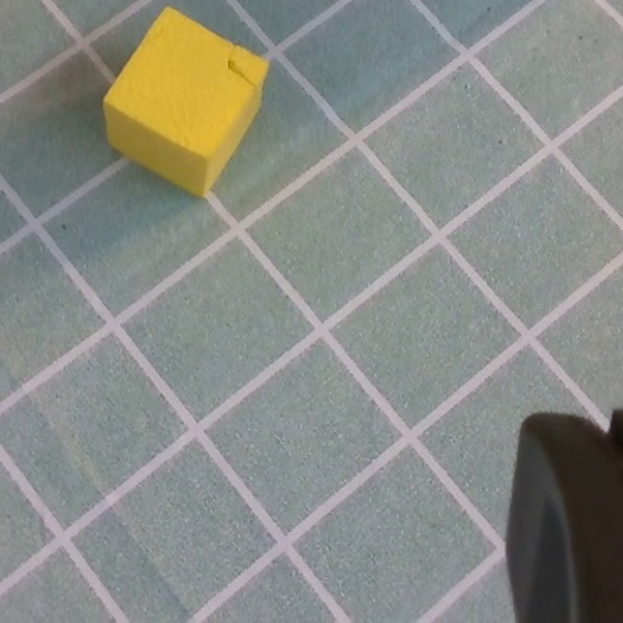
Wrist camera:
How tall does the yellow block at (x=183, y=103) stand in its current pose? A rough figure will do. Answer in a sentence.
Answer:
It's 4 cm tall.
